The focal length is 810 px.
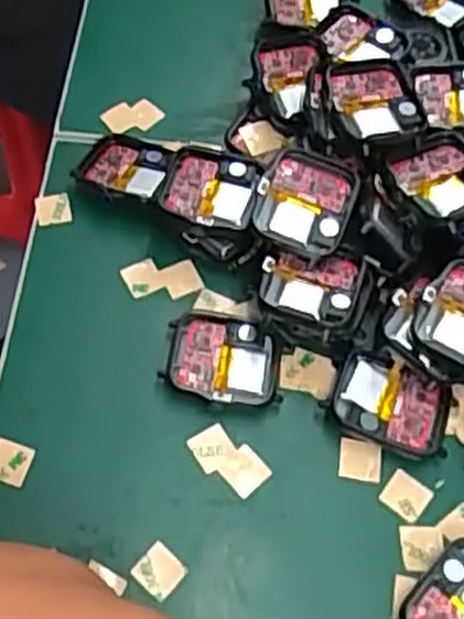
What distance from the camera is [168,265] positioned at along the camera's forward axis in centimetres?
35.4

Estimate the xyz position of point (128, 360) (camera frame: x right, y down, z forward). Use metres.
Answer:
(-0.043, 0.021, 0.335)

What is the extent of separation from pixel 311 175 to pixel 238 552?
150 millimetres

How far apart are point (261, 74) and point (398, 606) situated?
0.222 meters

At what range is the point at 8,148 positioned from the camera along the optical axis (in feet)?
3.136

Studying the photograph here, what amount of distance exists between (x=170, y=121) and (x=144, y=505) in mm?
185

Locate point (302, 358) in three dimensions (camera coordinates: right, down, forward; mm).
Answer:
(28, 19, 341)

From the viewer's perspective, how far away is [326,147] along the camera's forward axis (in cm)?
34.7

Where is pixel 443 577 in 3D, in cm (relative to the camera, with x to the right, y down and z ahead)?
(7.2, 9.2, 30.1)

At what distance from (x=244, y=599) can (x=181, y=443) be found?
0.060 meters

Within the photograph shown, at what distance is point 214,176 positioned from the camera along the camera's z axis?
348 millimetres

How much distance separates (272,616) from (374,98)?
0.210 m

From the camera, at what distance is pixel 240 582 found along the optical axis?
0.301 metres

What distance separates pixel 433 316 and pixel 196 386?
96 mm

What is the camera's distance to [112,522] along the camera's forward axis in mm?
305

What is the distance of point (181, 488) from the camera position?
312 mm

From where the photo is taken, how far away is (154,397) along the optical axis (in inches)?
12.96

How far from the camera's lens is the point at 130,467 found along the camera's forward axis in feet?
1.035
